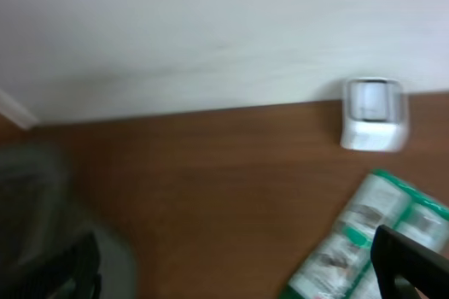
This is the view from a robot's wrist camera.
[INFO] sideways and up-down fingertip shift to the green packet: 0.148 m right / 0.292 m down.
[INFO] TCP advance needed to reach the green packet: 0.220 m.
